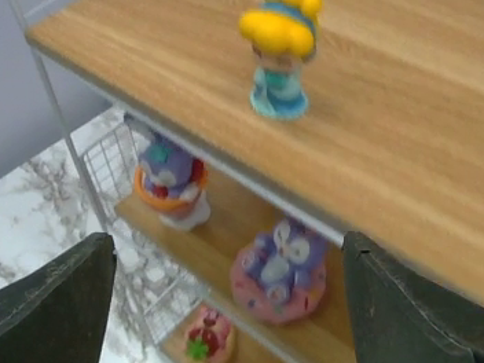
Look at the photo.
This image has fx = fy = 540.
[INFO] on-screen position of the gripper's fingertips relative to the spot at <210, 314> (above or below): above
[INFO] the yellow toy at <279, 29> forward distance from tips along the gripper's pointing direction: 8.6 cm
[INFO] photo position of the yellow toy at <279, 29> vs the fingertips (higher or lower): higher
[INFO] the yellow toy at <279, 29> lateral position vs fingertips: right 1.8 cm
